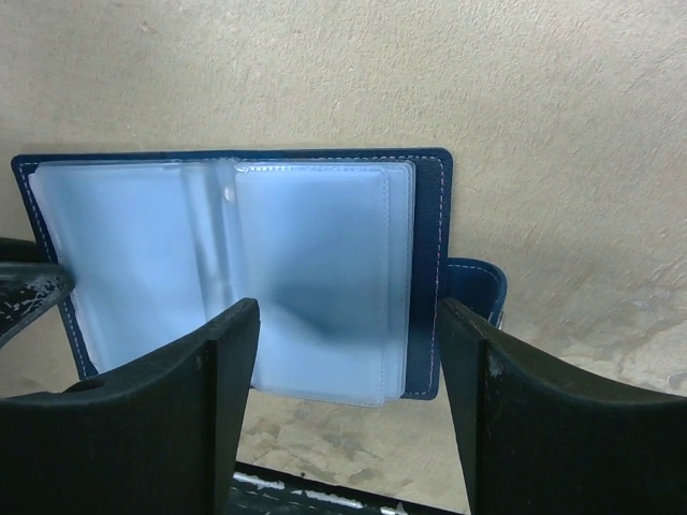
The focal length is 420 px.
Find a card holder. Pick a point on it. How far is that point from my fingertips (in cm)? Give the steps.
Where the fingertips would meet: pixel (347, 308), depth ≈ 15.0 cm
Card holder: pixel (316, 233), depth ≈ 15.3 cm
Ahead = object depth - fingertip depth = 15.3 - 15.0 = 0.3 cm
Right of the fingertips ≈ -1.1 cm
Down from the fingertips ≈ -2.7 cm
Straight-line distance = √(ahead² + right² + down²) = √(0.3² + (-1.1)² + (-2.7)²) = 2.9 cm
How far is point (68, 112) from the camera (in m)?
0.151
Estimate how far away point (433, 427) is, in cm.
19.1
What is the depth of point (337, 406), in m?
0.191
